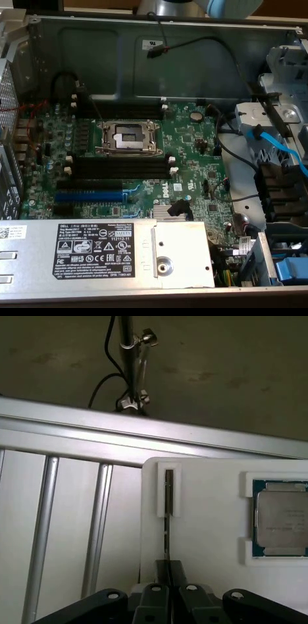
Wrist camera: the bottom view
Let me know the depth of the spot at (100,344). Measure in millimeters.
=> 1073
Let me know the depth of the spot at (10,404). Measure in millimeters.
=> 189
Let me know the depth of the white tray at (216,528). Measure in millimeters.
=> 186
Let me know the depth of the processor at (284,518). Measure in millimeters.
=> 177
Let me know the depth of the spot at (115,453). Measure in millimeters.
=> 192
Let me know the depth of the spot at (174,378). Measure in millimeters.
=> 1091
